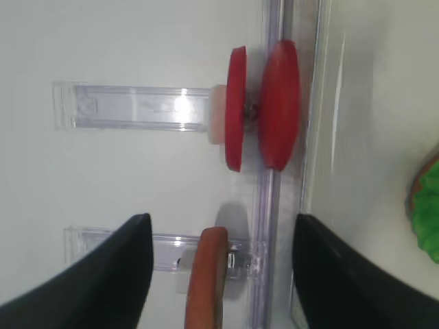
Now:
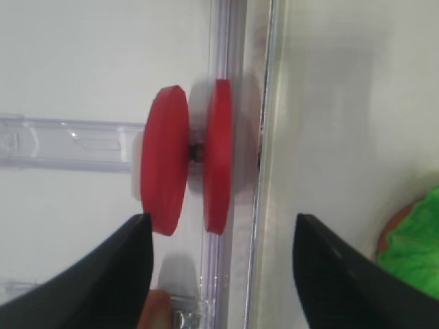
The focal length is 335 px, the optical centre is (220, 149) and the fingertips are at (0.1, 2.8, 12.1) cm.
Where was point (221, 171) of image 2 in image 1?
[289, 117]
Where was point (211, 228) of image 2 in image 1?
[275, 164]
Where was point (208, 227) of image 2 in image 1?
[273, 163]
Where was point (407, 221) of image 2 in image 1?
[437, 164]
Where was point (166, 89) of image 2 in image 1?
[239, 49]
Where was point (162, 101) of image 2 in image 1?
[239, 57]
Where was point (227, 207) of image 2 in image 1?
[292, 143]
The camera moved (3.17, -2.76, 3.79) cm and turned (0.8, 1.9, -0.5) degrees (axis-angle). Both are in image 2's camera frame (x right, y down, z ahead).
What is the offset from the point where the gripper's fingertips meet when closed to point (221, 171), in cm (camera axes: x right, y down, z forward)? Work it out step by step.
In image 1: (289, 117)
Lens distortion: small
Without the rotation = (289, 117) rotated by (-0.8, -1.9, 0.5) degrees = (278, 122)
Disparity in x = 278 - 221 = 57 px
Pixels from centre = 278 - 220 = 58 px
Depth = (focal length × move right - pixels from centre × move ahead) / disparity = (335 × 3.17 - 58 × 3.79) / 57 = (1061.95 - 219.82) / 57 = 842.13 / 57 = 14.8 cm
Right of the camera = (x - centre x) × depth / focal length = (221 - 220) × 14.8 / 335 = 0.0 cm
Down from the camera = (y - centre y) × depth / focal length = (171 - 149) × 14.8 / 335 = 1.0 cm
From the fingertips = (right, down, depth) - fingertips = (0.0, 1.0, 14.8) - (0.1, 2.8, 12.1) = (-0.1, -1.8, 2.7) cm
Would closing now pinch that exact spot? no
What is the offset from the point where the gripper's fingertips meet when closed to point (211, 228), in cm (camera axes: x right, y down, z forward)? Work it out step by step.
In image 1: (275, 164)
Lens distortion: small
Without the rotation = (275, 164) rotated by (-0.8, -1.9, 0.5) degrees = (264, 169)
Disparity in y = 169 - 228 = -59 px
Pixels from centre = 169 - 149 = 20 px
Depth = (focal length × move down - pixels from centre × move ahead) / disparity = (335 × (-2.76) - 20 × 3.79) / (-59) = (-924.6 - 75.8) / (-59) = -1000.4 / (-59) = 17.0 cm
Right of the camera = (x - centre x) × depth / focal length = (211 - 220) × 17.0 / 335 = -0.5 cm
Down from the camera = (y - centre y) × depth / focal length = (228 - 149) × 17.0 / 335 = 4.0 cm
From the fingertips = (right, down, depth) - fingertips = (-0.5, 4.0, 17.0) - (0.1, 2.8, 12.1) = (-0.6, 1.2, 4.9) cm
Would closing now pinch that exact spot? no
